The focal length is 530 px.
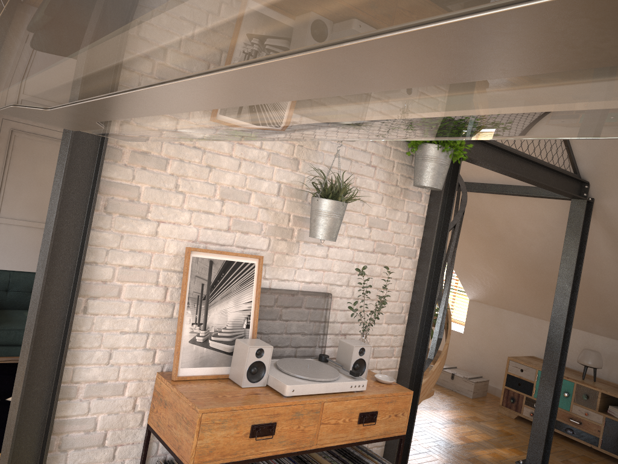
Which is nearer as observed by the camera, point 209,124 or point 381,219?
point 209,124

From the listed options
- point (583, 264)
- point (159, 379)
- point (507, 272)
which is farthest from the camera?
point (507, 272)

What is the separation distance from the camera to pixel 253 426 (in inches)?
87.2

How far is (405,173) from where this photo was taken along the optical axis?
10.8ft

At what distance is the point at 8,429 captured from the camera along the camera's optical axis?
6.79 ft

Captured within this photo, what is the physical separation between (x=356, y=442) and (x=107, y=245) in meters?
1.50

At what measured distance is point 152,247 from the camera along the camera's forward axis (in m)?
2.36

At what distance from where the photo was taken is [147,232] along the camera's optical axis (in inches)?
92.1

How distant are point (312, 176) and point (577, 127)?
8.56 feet

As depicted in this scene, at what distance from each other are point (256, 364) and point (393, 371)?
1285 millimetres

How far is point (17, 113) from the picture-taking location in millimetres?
691

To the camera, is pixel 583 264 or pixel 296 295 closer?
pixel 296 295

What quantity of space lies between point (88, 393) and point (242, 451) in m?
0.69

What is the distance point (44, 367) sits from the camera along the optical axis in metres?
2.10

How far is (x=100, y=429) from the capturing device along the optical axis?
2.30m

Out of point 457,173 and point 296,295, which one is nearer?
point 296,295

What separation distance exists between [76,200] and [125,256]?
0.32m

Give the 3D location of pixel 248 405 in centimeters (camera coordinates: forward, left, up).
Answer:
(220, 25, -81)

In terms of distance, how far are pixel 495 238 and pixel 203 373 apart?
4.37 meters

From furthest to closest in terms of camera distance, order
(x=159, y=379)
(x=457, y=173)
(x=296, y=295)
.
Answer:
(x=457, y=173)
(x=296, y=295)
(x=159, y=379)

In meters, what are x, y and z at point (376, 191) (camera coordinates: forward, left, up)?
(3.17, -0.40, 0.10)

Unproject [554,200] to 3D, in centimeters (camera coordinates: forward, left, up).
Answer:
(497, -228, 8)

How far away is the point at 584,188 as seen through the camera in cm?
459
